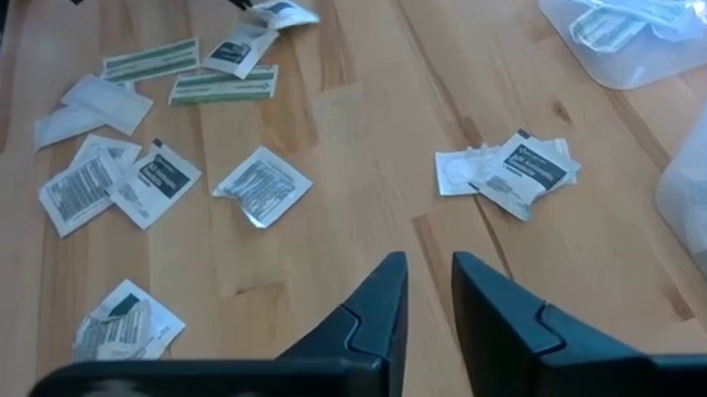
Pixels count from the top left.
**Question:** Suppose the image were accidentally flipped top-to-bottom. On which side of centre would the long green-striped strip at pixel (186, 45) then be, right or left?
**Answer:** left

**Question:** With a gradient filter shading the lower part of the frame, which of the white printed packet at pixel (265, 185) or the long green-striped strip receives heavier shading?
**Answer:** the white printed packet

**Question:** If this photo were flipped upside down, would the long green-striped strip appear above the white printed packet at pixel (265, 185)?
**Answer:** no

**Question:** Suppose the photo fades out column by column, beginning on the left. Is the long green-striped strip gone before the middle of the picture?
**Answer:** yes

